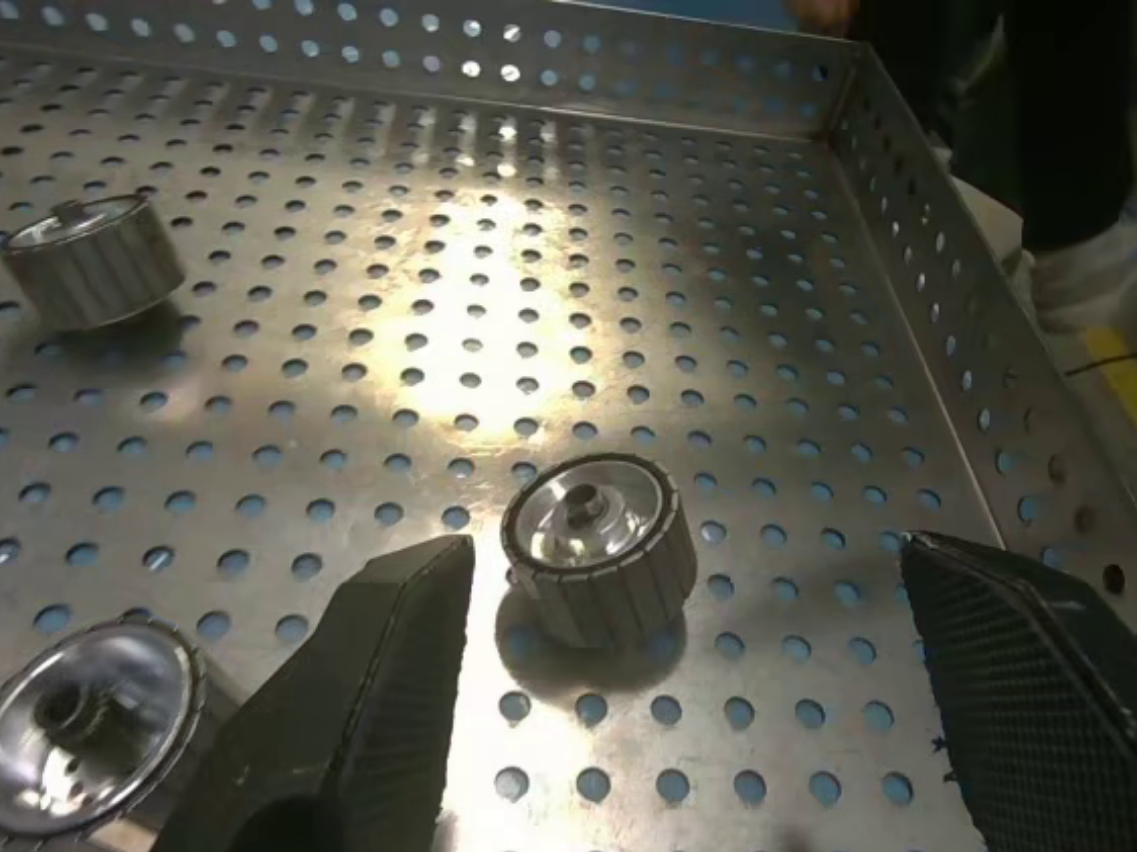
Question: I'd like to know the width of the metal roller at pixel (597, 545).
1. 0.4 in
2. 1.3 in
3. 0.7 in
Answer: 2

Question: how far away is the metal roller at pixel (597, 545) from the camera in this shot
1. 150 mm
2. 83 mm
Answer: 1

